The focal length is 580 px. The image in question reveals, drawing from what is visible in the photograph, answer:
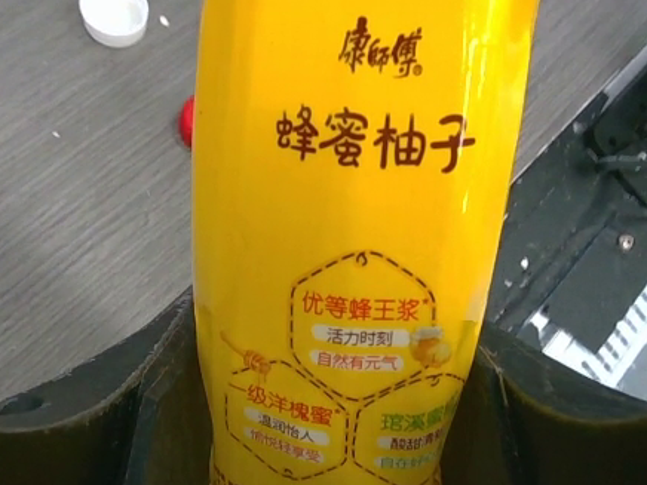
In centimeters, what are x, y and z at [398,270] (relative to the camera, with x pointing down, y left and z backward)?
(0.4, -1.0, -7.8)

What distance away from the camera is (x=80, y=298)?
264 millimetres

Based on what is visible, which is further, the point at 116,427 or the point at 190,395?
the point at 190,395

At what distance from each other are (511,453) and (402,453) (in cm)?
2.2

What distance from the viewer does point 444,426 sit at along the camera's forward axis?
0.10 metres

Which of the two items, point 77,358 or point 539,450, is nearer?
point 539,450

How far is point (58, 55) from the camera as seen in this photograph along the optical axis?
0.28 metres

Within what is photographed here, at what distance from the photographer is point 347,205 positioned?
0.247 feet

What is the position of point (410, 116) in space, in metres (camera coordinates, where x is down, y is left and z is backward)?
(-0.016, -0.011, -0.071)

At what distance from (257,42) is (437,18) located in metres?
0.02

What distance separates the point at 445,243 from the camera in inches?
3.05

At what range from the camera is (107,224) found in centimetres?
27.2

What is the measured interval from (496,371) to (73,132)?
24.8 centimetres

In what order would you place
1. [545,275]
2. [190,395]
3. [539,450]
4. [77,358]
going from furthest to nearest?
[545,275]
[77,358]
[190,395]
[539,450]

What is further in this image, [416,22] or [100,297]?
[100,297]

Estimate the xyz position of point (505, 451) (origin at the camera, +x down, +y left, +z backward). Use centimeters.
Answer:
(2.7, -2.4, -7.5)

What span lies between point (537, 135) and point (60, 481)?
34.7 cm

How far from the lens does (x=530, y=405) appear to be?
0.07 metres

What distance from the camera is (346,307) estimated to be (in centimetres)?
8.0

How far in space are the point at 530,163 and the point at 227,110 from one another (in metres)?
0.31

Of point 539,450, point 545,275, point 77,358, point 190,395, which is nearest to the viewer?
point 539,450

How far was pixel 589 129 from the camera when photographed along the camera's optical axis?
363 millimetres

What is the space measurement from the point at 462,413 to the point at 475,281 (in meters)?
0.03
